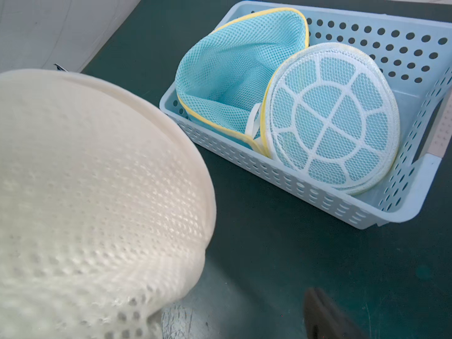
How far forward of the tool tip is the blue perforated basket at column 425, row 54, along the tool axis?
9 inches.
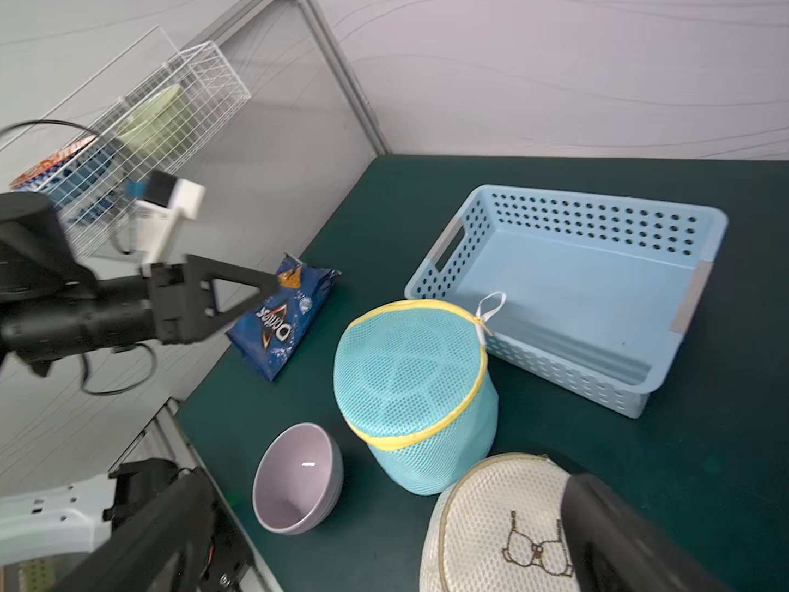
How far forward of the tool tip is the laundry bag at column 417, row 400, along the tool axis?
8 inches.
